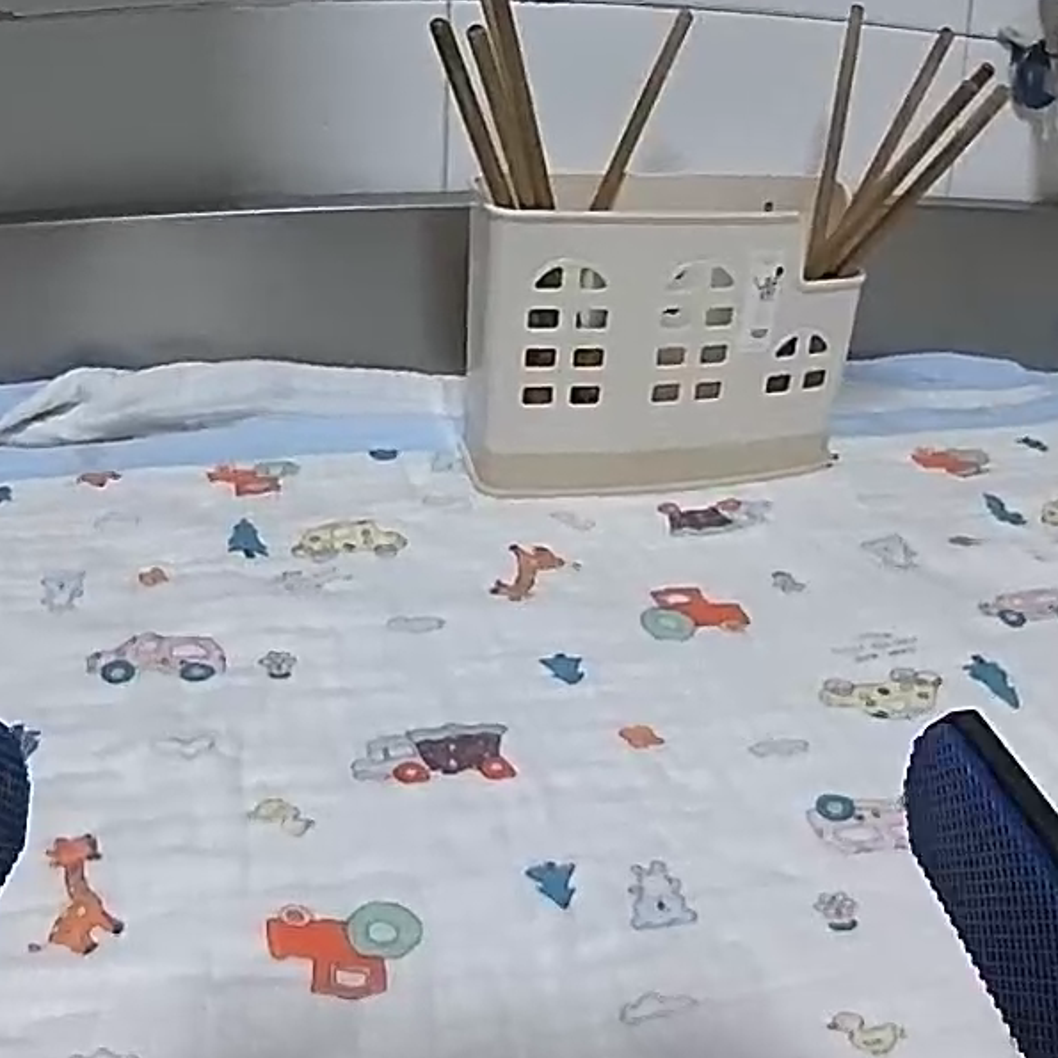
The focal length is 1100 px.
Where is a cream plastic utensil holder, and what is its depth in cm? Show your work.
Pixel: (655, 340)
Edges: (663, 176), (663, 488)
Span in pixels = 488 − 176 = 312 px
Physical span ≈ 15.5 cm
Distance = focal length × physical span ÷ span in pixels = 1100 × 15.5 ÷ 312 = 54.6 cm
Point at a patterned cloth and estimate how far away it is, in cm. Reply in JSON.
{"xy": [468, 966], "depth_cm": 28.6}
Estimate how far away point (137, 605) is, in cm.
43.4
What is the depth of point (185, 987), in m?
0.27
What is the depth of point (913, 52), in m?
0.61
